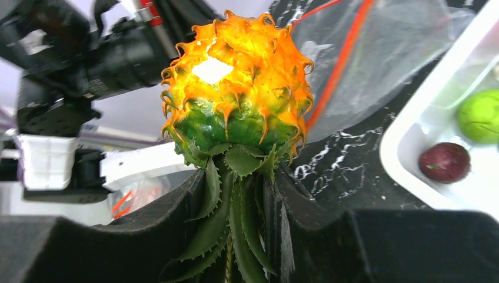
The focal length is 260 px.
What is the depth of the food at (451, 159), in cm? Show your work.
Actual span ≈ 5.6 cm
Opposite edges: (426, 175), (466, 151)
Span in the image = √((466 − 426)² + (175 − 151)²) = 47 px
Distance = focal length × actual span ÷ span in the image = 260 × 5.6 ÷ 47 = 31.0 cm
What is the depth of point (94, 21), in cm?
21.4
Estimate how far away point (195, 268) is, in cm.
9.3
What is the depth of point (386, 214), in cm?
3.4
